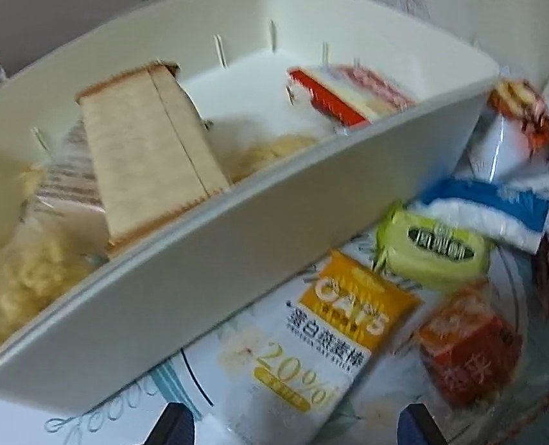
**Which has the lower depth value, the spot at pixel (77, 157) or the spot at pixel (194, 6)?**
the spot at pixel (77, 157)

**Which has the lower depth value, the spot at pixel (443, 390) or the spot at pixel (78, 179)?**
the spot at pixel (443, 390)

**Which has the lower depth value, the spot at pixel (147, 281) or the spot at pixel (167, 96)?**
the spot at pixel (147, 281)

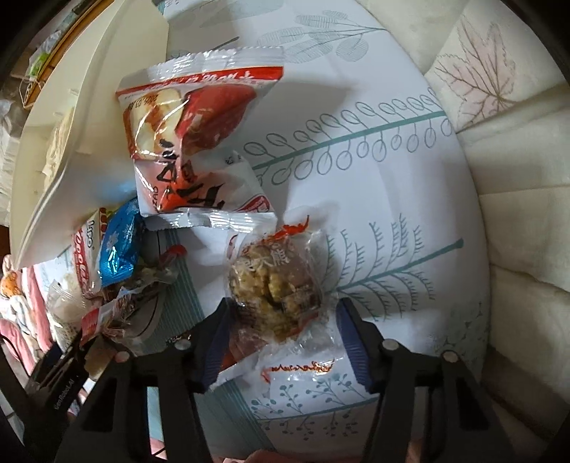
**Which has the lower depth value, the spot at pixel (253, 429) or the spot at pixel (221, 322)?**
the spot at pixel (221, 322)

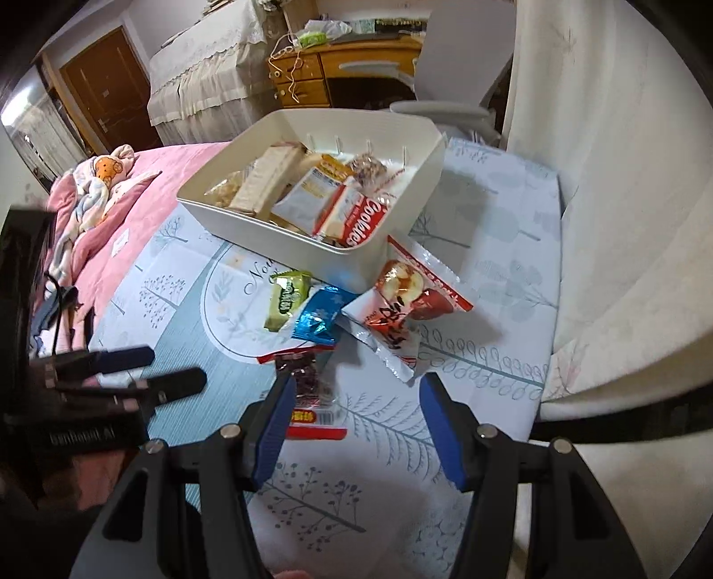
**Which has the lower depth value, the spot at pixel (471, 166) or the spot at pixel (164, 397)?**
the spot at pixel (164, 397)

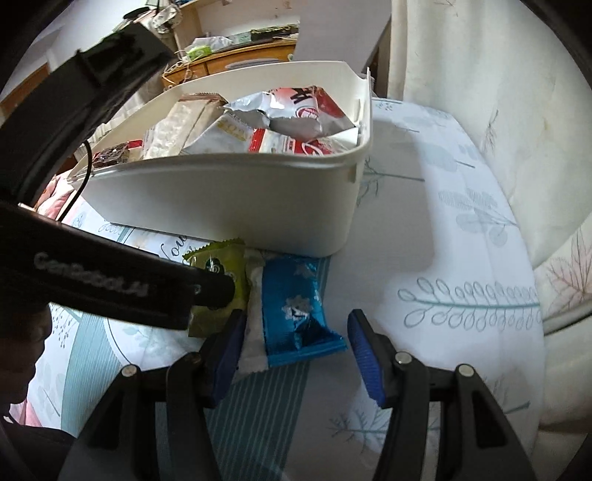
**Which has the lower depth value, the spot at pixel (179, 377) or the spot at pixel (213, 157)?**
the spot at pixel (179, 377)

